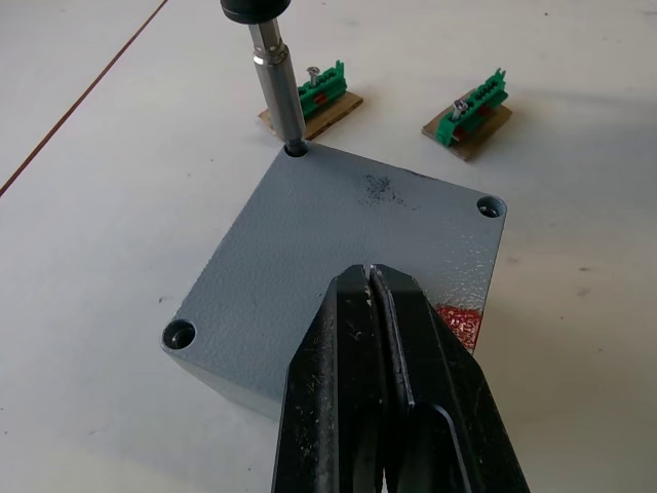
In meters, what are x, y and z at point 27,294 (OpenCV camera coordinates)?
(-0.123, 0.020, 0.162)

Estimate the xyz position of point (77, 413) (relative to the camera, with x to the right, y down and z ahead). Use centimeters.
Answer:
(-8.8, 5.9, 13.9)

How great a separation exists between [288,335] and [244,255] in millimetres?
26

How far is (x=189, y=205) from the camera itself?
184mm

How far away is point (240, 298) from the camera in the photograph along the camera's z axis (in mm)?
104

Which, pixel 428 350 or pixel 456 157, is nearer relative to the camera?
pixel 428 350

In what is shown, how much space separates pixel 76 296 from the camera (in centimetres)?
16.1

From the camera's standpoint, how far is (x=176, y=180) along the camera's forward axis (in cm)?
19.3

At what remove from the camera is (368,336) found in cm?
6.8

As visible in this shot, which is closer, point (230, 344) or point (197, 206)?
point (230, 344)

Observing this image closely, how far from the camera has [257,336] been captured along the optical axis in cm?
9.8

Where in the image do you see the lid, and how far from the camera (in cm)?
[338,248], 11.1 cm

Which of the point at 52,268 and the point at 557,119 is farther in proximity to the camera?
the point at 557,119

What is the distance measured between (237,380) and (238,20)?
82 mm

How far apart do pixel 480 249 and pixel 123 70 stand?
22.7cm

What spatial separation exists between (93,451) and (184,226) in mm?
91

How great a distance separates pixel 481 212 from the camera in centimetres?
12.1

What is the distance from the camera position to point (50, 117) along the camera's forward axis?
21.4cm
